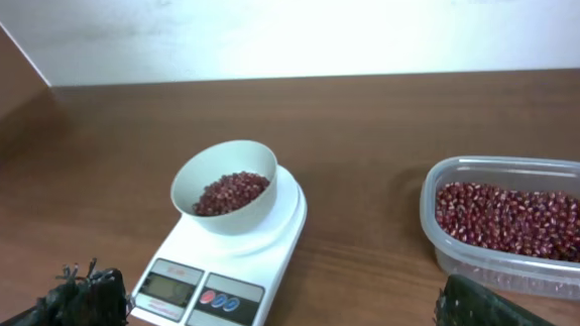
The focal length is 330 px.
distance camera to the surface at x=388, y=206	15.4 in
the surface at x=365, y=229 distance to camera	14.7 in
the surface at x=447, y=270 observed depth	12.2 in
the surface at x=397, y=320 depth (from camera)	11.6 in
